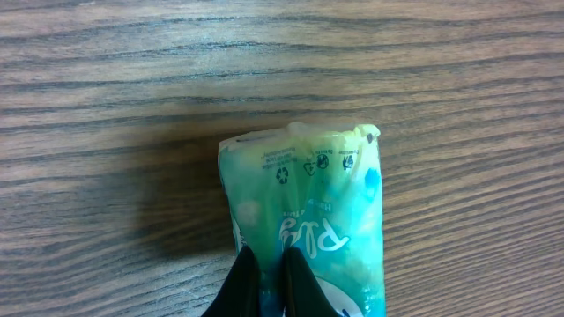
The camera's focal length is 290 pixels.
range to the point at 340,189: 8.4cm
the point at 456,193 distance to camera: 12.2cm
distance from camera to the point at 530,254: 13.5cm
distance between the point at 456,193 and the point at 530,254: 5.5cm
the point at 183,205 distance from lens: 10.1cm
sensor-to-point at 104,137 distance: 9.3cm
